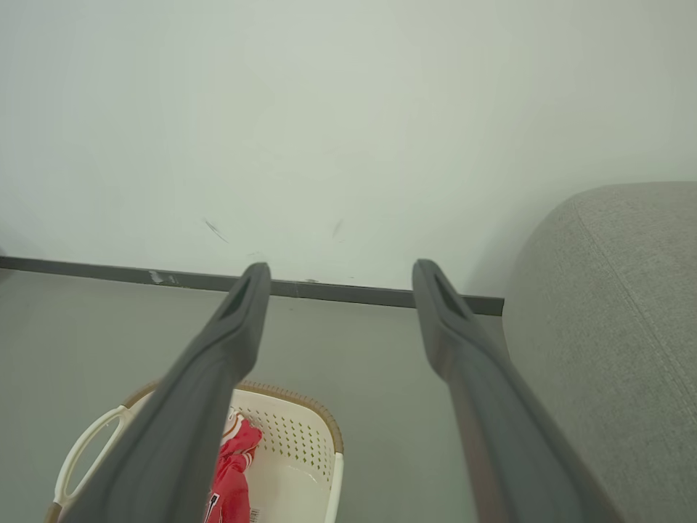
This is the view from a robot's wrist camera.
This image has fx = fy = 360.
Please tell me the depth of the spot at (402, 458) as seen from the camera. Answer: 499 millimeters.
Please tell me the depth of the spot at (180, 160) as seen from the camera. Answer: 623 millimeters.
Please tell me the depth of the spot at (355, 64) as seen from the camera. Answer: 489 millimeters.
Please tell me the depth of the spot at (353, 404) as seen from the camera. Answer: 573 millimeters.
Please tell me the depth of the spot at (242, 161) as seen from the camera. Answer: 600 millimeters.
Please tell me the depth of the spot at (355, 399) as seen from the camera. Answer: 582 millimeters.
